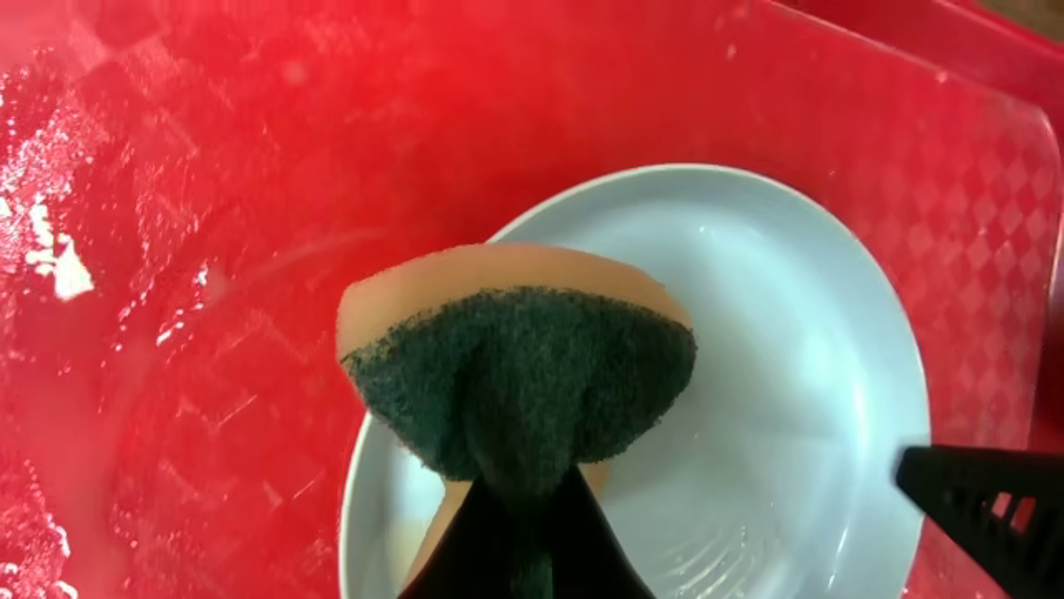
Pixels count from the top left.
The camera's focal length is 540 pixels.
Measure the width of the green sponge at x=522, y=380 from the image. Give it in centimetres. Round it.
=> 4 centimetres
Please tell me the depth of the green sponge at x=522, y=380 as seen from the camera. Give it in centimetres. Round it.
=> 8 centimetres
